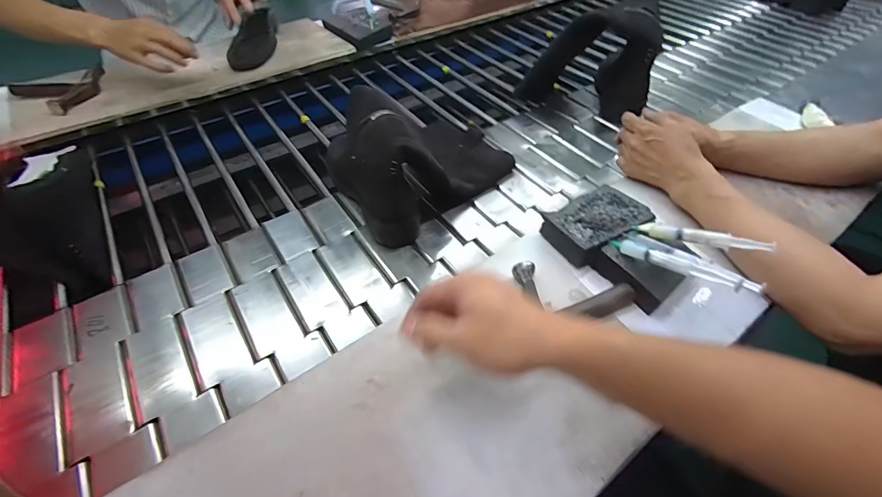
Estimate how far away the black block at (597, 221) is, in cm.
51.8
